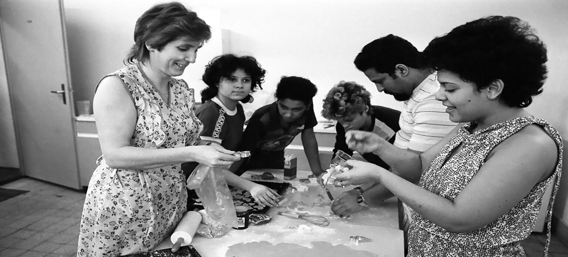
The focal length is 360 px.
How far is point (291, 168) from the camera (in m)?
1.979
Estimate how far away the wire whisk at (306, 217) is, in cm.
145.3
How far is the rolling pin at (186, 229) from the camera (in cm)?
122.6
